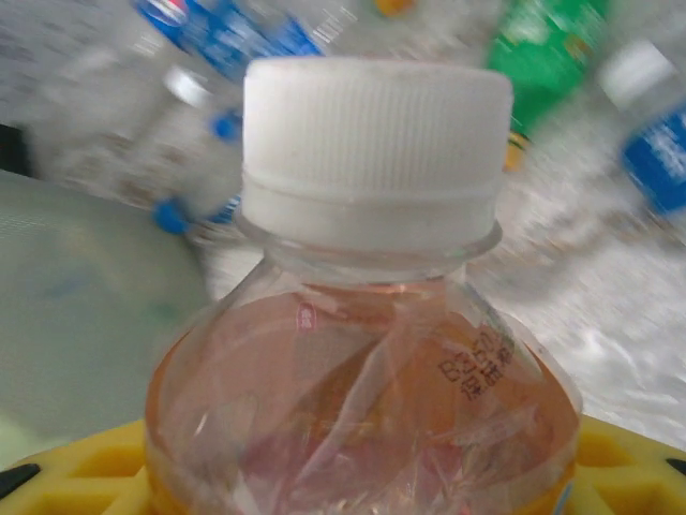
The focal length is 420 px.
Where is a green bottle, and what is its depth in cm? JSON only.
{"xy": [547, 42], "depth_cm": 23.3}
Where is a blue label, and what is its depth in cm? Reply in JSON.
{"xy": [654, 155], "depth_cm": 21.4}
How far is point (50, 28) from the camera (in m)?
0.476
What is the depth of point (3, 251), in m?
0.223
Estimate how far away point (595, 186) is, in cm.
27.0
